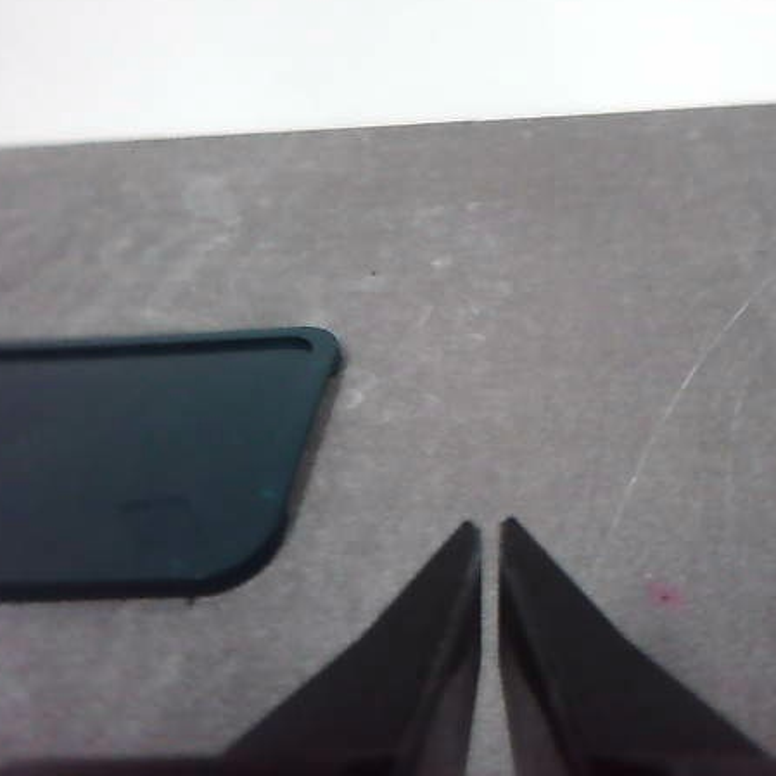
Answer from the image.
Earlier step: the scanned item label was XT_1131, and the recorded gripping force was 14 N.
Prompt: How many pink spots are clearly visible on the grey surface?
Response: One

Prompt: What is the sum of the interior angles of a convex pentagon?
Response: The interior angles of a convex pentagon sum to 540 degrees.

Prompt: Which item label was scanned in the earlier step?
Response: The scanned item label was XT_1131.

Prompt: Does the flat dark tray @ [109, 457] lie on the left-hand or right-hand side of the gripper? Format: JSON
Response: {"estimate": "left"}

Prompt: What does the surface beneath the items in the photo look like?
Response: It is a grey, mottled surface with scratches and light scuff marks.

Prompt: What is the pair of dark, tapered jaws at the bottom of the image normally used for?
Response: Gripping and holding objects

